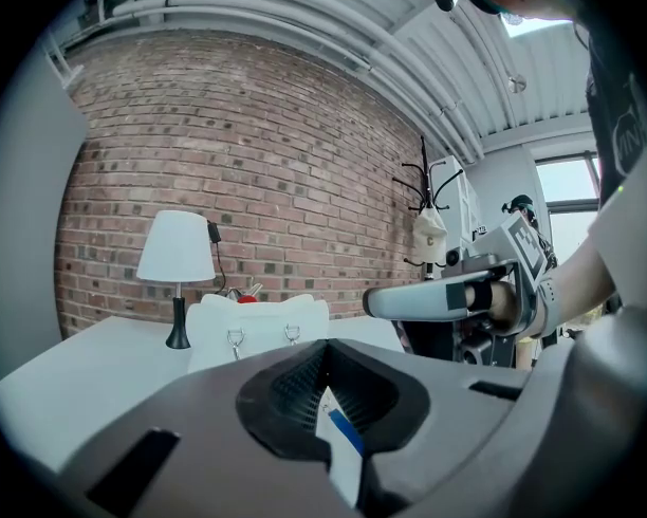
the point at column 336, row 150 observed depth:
0.781 metres.
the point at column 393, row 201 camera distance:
1.005 metres.
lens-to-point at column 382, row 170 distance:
0.954 metres.
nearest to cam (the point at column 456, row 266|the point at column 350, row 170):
The point at column 456, row 266.
